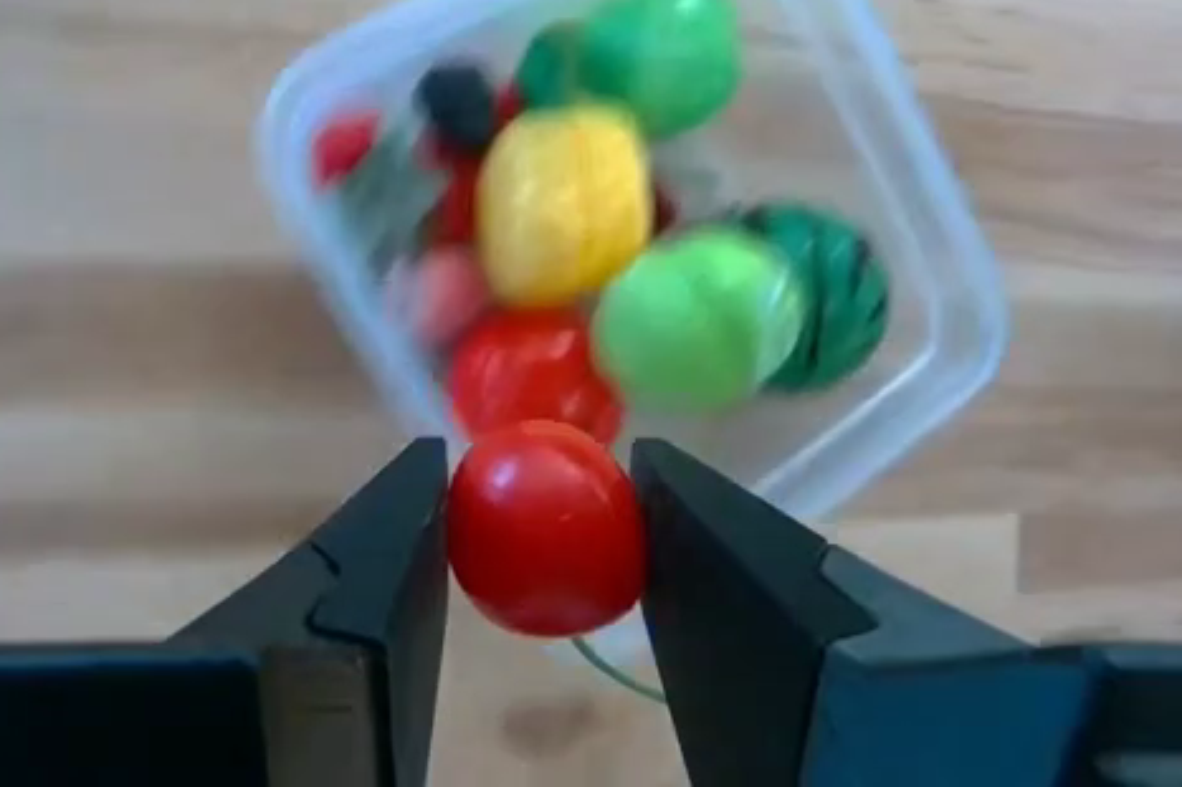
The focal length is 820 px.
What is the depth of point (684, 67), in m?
0.236
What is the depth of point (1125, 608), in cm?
34.5
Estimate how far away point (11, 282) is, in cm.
24.5
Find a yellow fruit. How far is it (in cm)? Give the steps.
Pixel: (565, 191)
Opposite edges: (552, 111), (574, 297)
Span in pixels = √((574 − 552)² + (297 − 111)²) = 187 px
Actual span ≈ 5.1 cm
Distance from the camera = focal length × actual span / span in pixels = 820 × 5.1 / 187 = 22.4 cm
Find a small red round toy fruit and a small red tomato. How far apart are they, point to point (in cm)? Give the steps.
Small red round toy fruit: at (542, 512), depth ≈ 9.3 cm
Small red tomato: at (527, 378), depth ≈ 22.6 cm
Gap across the image ≈ 1.1 cm
Depth gap = 22.6 − 9.3 = 13.3 cm
Distance = √(gap across the image² + depth gap²) = √(1.1² + 13.3²) = 13.3 cm
